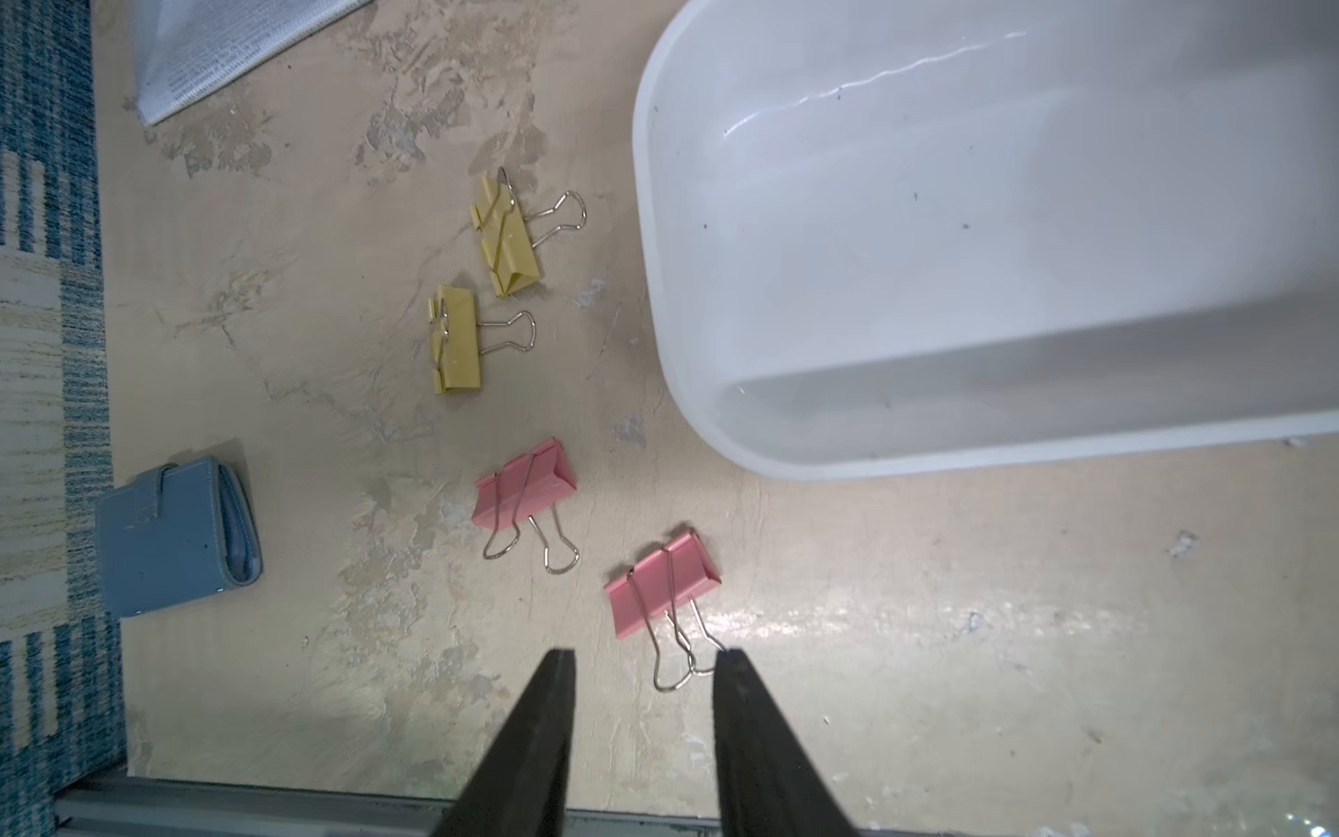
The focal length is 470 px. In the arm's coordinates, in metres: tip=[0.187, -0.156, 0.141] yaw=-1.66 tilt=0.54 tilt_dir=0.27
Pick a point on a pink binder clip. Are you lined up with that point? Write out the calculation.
Pink binder clip: pixel (662, 584)
Going straight down, the gripper lands at: (704, 529)
Gap right in the image: about -0.018 m
Gap up in the image: about -0.023 m
Image right, in the arm's axes = (cos(yaw), sin(yaw)) = (cos(-1.66), sin(-1.66)) = (-0.089, -0.996)
Image up, in the arm's axes = (-sin(yaw), cos(yaw)) = (0.996, -0.089)
Move = gap right * image right + gap up * image up = -0.018 * (-0.089, -0.996) + (-0.023) * (0.996, -0.089) = (-0.021, 0.020) m
New position = tip + move = (0.187, -0.156) + (-0.021, 0.020) = (0.166, -0.136) m
Distance to move = sqrt((-0.021)^2 + 0.020^2) = 0.029 m
Lined up (within 0.02 m)? 0.029 >= 0.02, so no
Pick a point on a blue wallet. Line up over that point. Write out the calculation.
Blue wallet: pixel (177, 536)
Going straight down, the gripper lands at: (704, 529)
Gap right in the image: about -0.311 m
Gap up in the image: about -0.016 m
Image right, in the arm's axes = (cos(yaw), sin(yaw)) = (cos(-1.66), sin(-1.66)) = (-0.089, -0.996)
Image up, in the arm's axes = (-sin(yaw), cos(yaw)) = (0.996, -0.089)
Move = gap right * image right + gap up * image up = -0.311 * (-0.089, -0.996) + (-0.016) * (0.996, -0.089) = (0.012, 0.311) m
New position = tip + move = (0.187, -0.156) + (0.012, 0.311) = (0.199, 0.155) m
Distance to move = sqrt(0.012^2 + 0.311^2) = 0.311 m
Already lined up (within 0.02 m)? 0.311 >= 0.02, so no
